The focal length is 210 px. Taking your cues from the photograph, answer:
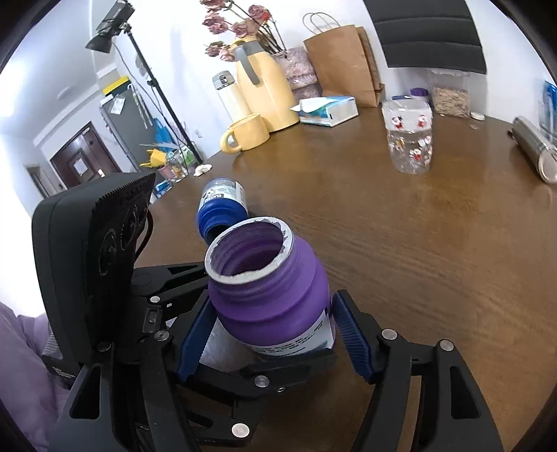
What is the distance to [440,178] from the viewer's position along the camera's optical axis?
208 millimetres

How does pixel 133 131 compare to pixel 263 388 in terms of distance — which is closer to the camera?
pixel 263 388

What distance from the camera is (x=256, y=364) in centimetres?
9.3

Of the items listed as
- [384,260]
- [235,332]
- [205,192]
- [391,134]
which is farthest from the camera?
[205,192]

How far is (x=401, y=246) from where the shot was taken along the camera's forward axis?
0.17 m

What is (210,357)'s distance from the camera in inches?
6.53

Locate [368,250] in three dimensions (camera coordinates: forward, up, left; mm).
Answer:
(186, -13, -86)

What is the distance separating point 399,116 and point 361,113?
13.86 inches

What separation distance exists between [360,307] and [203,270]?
127 millimetres

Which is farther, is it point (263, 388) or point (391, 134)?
point (391, 134)

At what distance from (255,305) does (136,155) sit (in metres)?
2.95

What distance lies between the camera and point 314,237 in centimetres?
22.4

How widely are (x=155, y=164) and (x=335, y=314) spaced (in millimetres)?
2742

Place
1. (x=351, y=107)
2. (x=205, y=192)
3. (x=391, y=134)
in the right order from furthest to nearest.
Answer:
(x=351, y=107), (x=205, y=192), (x=391, y=134)

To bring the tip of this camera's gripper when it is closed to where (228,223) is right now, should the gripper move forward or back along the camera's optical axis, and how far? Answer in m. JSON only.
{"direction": "forward", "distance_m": 0.094}

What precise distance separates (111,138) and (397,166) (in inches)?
173.41

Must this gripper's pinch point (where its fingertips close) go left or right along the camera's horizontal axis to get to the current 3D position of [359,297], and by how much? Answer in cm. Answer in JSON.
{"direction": "right", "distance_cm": 6.6}

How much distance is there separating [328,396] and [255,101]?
63.9cm

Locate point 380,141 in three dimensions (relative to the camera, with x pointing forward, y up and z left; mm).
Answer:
(323, 170, -187)

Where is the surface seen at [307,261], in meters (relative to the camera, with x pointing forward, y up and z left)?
(0.100, -0.012, -0.015)

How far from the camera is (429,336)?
0.365 ft

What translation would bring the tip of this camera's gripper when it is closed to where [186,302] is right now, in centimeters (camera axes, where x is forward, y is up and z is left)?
(0.3, -0.9, 6.2)

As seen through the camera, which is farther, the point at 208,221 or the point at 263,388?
the point at 208,221

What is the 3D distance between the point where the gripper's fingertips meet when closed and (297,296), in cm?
4.2

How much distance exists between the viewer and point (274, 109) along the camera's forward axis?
520 millimetres

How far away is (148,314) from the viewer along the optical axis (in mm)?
104

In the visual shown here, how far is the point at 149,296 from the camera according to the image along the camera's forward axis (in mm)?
120
